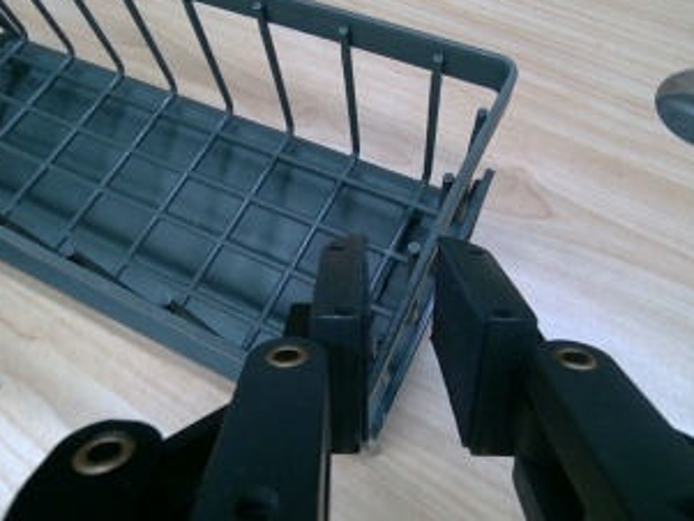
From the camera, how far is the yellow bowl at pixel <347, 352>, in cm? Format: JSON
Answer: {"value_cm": null}
Find the distance between the light wooden table at pixel <655, 263> and the camera. I need it in cm. Format: JSON
Answer: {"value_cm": 20.2}
